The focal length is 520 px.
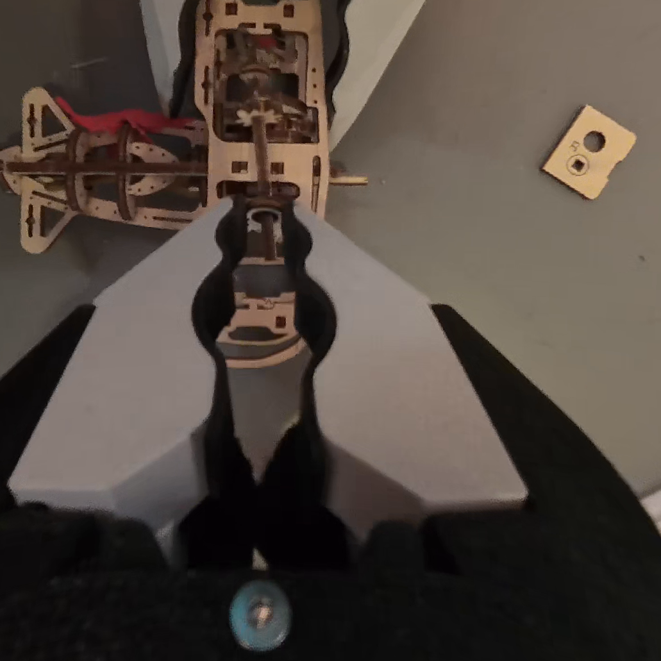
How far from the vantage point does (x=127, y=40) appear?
188 millimetres

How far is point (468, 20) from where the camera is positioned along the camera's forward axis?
0.647 ft

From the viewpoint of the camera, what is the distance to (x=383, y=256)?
0.698ft

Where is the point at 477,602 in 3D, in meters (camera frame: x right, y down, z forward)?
(0.013, 0.025, 0.057)

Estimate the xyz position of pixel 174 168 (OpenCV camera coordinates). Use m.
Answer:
(-0.053, -0.055, 0.160)

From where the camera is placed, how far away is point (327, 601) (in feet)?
0.181

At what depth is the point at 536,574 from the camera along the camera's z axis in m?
0.064

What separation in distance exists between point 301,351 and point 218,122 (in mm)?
99

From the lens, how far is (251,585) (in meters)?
0.056

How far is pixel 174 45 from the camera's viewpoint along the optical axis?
5.58 inches

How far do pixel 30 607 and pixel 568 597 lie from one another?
2.16 inches

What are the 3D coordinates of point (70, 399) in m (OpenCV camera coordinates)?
(-0.039, 0.009, 0.075)

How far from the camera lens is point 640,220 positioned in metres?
0.217

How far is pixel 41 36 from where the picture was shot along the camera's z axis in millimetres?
185
